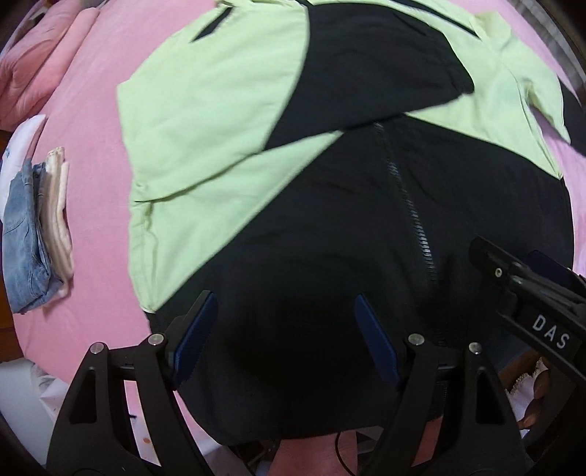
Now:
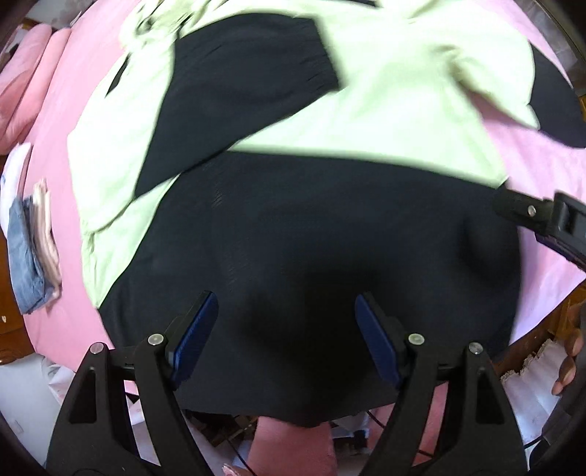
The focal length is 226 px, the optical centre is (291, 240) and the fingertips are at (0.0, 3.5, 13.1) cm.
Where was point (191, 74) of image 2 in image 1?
[349, 38]
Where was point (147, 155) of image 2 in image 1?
[292, 98]
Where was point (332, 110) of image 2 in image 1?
[471, 108]
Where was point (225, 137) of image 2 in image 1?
[394, 105]
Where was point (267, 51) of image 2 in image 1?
[416, 46]
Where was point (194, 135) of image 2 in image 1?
[360, 94]
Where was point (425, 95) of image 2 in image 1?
[518, 111]
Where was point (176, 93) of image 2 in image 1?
[326, 51]
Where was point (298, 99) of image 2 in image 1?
[447, 92]
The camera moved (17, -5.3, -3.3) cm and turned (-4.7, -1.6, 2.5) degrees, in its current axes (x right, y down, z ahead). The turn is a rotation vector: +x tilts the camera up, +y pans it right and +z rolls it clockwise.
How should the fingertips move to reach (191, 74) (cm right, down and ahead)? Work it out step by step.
In image 1: (349, 38)
Lens distortion: too large to triangulate
Depth ≈ 19.3 cm
Right of the camera ≈ -11.8 cm
Down from the camera ≈ -19.7 cm
From the fingertips = (right, down, depth) − fingertips = (-11.8, -19.7, 19.3) − (0.0, 3.5, 13.1) = (-11.8, -23.2, 6.2) cm
Between the fingers? no
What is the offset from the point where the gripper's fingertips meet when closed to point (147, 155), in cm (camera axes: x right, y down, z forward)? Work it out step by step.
In image 1: (292, 98)
Lens distortion: too large to triangulate
Depth ≈ 21.6 cm
Right of the camera ≈ -17.2 cm
Down from the camera ≈ -10.3 cm
From the fingertips = (right, down, depth) − fingertips = (-17.2, -10.3, 21.6) − (0.0, 3.5, 13.1) = (-17.2, -13.8, 8.5) cm
Between the fingers? no
